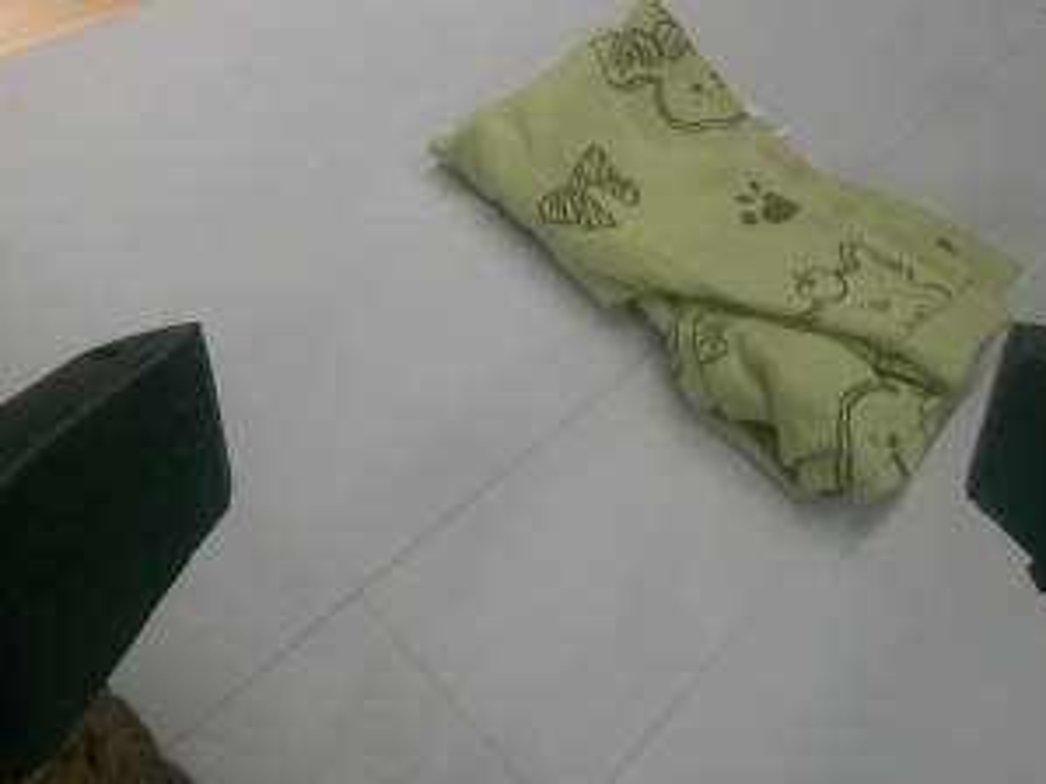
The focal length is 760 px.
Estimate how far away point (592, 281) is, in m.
0.29
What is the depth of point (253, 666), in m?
0.22
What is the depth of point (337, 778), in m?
0.21
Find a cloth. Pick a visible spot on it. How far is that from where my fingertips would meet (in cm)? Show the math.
Where the fingertips would meet: at (579, 387), depth ≈ 10.8 cm
Cloth: at (750, 278), depth ≈ 28.1 cm
Ahead = object depth - fingertip depth = 28.1 - 10.8 = 17.3 cm
Right of the fingertips ≈ 7.1 cm
Down from the fingertips ≈ -4.8 cm
Total distance = √(ahead² + right² + down²) = √(17.3² + 7.1² + (-4.8)²) = 19.3 cm
